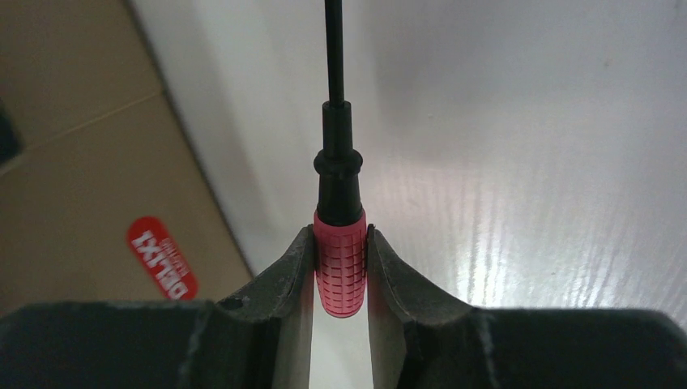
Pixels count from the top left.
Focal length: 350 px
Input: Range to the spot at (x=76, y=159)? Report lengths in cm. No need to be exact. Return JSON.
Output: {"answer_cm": 18}
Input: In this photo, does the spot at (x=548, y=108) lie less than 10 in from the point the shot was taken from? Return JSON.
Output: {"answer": true}
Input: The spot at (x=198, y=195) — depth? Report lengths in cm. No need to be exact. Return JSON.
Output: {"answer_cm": 26}
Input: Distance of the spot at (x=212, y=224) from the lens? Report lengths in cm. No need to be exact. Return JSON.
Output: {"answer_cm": 27}
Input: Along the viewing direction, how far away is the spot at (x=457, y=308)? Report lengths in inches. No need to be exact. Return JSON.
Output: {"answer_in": 3}
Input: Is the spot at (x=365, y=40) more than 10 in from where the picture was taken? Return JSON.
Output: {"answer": false}
